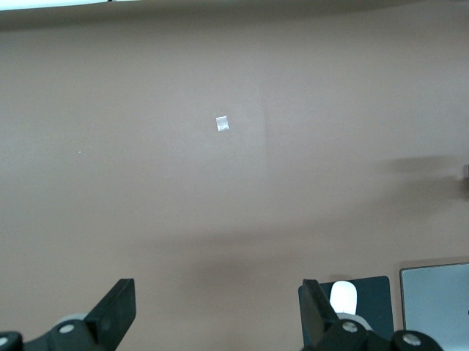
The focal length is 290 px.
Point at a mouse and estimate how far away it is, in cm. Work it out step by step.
Position in the image: (342, 294)
Edges: (342, 281), (342, 312)
Size in the image = 312 - 281 = 31 px
Physical size ≈ 7.2 cm
Depth = focal length · physical size / size in the image = 290 · 7.2 / 31 = 67.4 cm
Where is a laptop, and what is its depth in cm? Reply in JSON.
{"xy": [436, 306], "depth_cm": 63.8}
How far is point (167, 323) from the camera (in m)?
0.645
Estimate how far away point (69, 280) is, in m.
0.642
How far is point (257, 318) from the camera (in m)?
0.644
